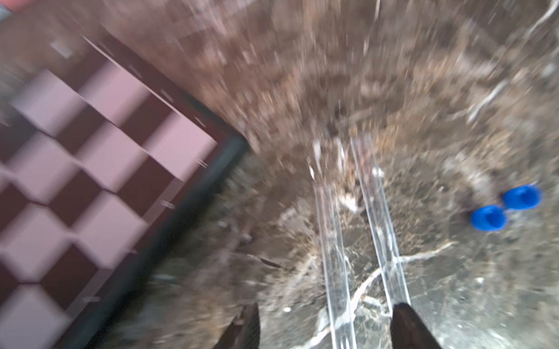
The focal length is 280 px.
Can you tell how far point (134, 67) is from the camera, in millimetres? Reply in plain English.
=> In this image, the depth of point (134, 67) is roughly 223 millimetres.
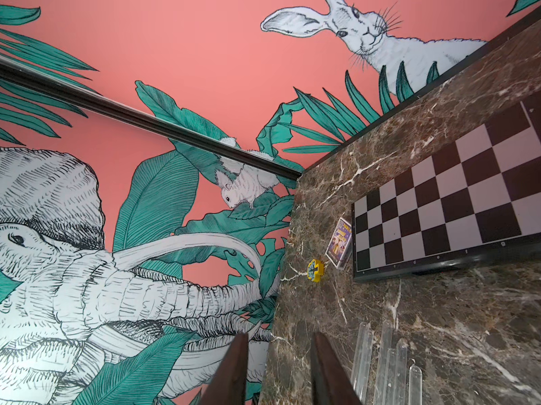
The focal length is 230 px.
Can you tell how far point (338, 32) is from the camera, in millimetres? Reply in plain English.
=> In this image, the depth of point (338, 32) is roughly 376 millimetres.
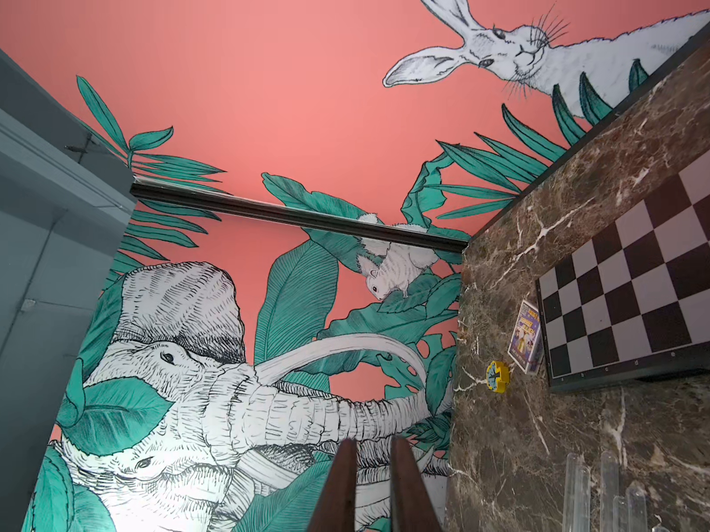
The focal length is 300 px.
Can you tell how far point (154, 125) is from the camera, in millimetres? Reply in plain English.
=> In this image, the depth of point (154, 125) is roughly 650 millimetres.
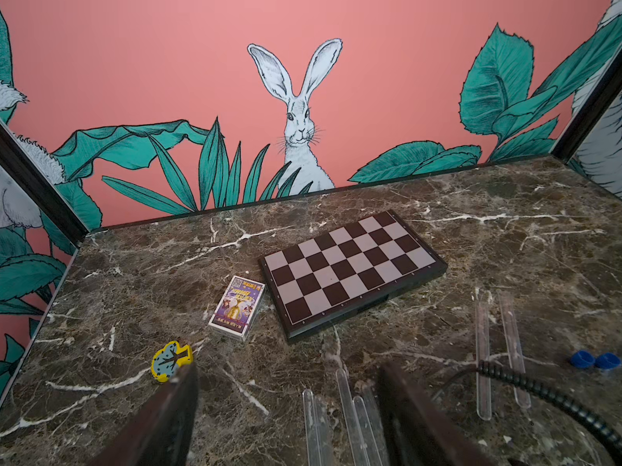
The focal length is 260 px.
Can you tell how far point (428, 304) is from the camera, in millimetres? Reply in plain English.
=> In this image, the depth of point (428, 304) is roughly 436 millimetres.
